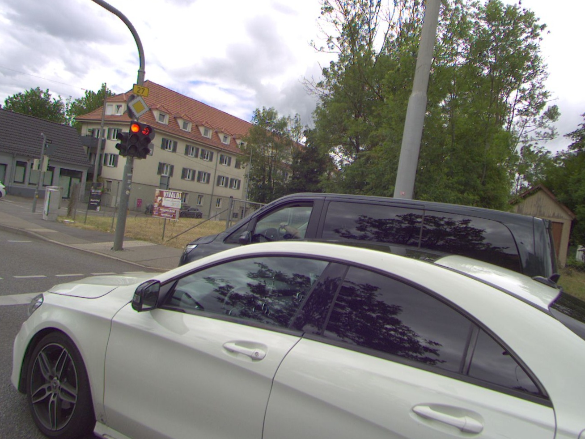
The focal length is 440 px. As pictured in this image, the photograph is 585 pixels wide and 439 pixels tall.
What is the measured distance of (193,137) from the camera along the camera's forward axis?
55909 millimetres

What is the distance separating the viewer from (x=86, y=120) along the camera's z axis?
51.6 metres

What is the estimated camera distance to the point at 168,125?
53.1 metres

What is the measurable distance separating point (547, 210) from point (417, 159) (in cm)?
1539

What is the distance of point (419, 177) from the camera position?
10537mm

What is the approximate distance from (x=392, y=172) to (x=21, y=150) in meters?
38.2

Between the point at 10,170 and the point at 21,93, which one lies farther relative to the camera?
the point at 21,93

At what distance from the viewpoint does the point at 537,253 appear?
3.87 metres

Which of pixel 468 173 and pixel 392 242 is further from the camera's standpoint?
pixel 468 173

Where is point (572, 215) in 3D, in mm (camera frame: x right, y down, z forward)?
(13252, -171, 20735)

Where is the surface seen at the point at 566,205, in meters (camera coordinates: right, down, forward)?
(13.26, -0.67, 21.23)

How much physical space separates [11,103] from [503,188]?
52.7 metres

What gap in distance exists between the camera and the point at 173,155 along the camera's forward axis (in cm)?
5359

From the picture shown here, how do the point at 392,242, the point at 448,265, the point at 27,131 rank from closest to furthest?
the point at 448,265
the point at 392,242
the point at 27,131

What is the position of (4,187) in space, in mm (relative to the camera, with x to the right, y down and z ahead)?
(-21152, -2262, 32593)

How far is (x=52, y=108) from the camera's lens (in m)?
49.9

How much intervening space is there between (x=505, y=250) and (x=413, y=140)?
5783 mm

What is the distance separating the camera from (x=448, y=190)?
10.7 metres

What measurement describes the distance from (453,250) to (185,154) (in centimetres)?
5533

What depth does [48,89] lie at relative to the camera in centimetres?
4940

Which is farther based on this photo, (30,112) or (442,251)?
(30,112)

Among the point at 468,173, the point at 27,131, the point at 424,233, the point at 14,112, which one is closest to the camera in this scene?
the point at 424,233

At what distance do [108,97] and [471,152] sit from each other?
4869 centimetres
